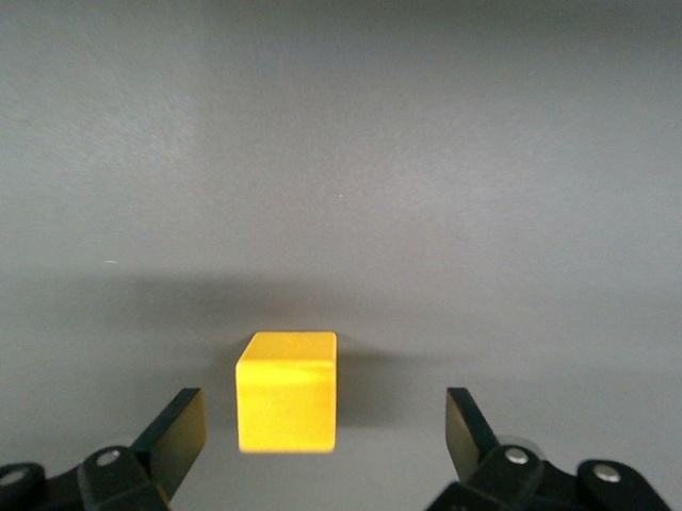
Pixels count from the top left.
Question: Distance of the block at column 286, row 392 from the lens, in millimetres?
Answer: 194 millimetres

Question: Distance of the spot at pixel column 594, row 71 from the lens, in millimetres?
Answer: 247 millimetres

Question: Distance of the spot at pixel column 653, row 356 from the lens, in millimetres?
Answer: 267 millimetres

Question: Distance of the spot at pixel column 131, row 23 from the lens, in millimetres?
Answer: 238 millimetres

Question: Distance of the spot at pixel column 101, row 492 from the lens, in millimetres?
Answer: 90 millimetres

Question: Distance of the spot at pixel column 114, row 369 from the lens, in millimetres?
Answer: 259 millimetres

